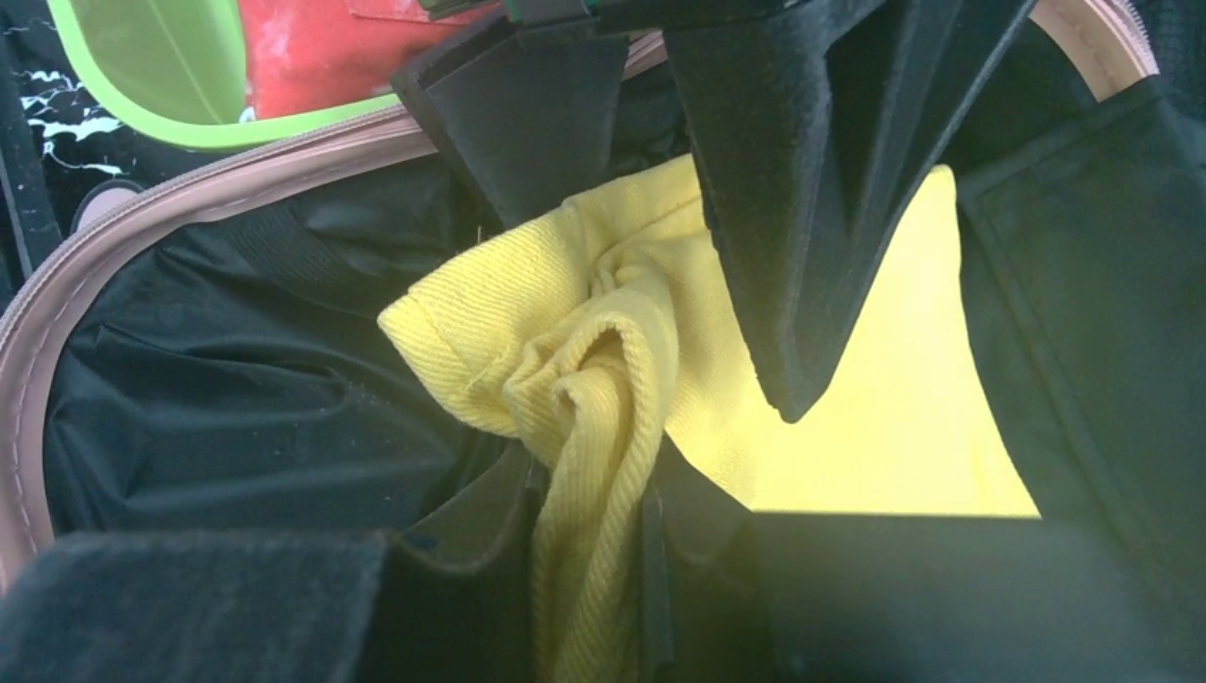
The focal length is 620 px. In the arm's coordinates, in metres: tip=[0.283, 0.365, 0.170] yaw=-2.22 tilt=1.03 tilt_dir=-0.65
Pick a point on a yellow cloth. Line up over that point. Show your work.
Yellow cloth: at (566, 335)
Spot straight below the gripper: (596, 426)
Error right in the image: about -0.006 m
Error up in the image: about 0.017 m
Image right, in the arm's axes = (cos(yaw), sin(yaw)) = (cos(-2.22), sin(-2.22)) = (-0.605, -0.797)
Image up, in the arm's axes = (-sin(yaw), cos(yaw)) = (0.797, -0.605)
Move = error right * image right + error up * image up = -0.006 * (-0.605, -0.797) + 0.017 * (0.797, -0.605) = (0.017, -0.006) m
Target = tip + move = (0.283, 0.365) + (0.017, -0.006) = (0.300, 0.359) m
Length of the move = sqrt(0.017^2 + (-0.006)^2) = 0.018 m
Lined up already (within 0.02 m)? 0.018 < 0.02, so yes
